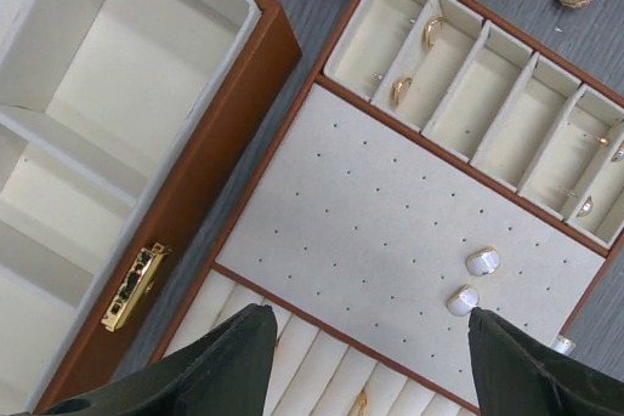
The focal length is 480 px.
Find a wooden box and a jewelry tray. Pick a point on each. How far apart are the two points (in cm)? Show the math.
Wooden box: pixel (139, 74), depth ≈ 21.1 cm
Jewelry tray: pixel (375, 192), depth ≈ 20.4 cm
Offset across the image ≈ 11.9 cm
Depth offset = 21.1 − 20.4 = 0.7 cm
Total distance = √(offset across the image² + depth offset²) = √(11.9² + 0.7²) = 11.9 cm
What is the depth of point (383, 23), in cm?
21.2
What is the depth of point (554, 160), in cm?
22.3
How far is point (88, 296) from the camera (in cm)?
16.6
